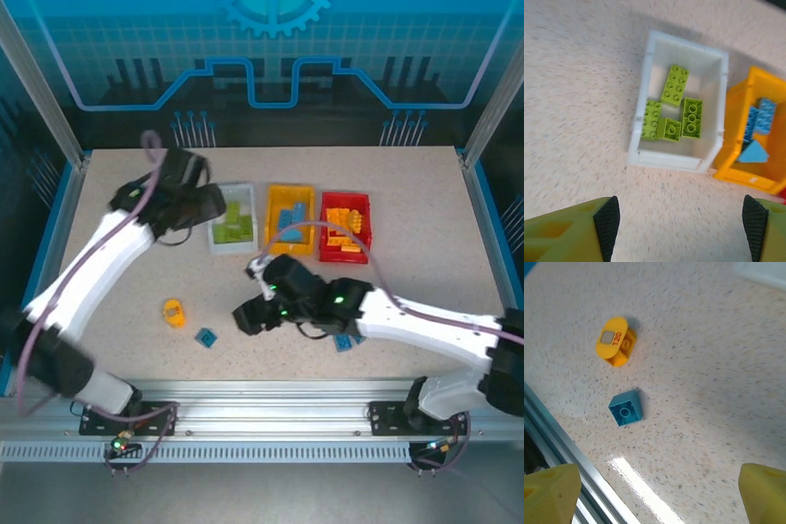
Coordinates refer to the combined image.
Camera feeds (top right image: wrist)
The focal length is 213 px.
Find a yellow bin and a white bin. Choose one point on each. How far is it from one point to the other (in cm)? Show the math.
Yellow bin: at (750, 177), depth ≈ 33.6 cm
White bin: at (684, 162), depth ≈ 30.7 cm
Gap in the image plane ≈ 10.9 cm
Depth gap = 33.6 − 30.7 = 2.9 cm
Straight-line distance = √(gap in the image plane² + depth gap²) = √(10.9² + 2.9²) = 11.3 cm
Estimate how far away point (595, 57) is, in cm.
33.2
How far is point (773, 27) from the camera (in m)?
0.459
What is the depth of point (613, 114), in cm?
32.8
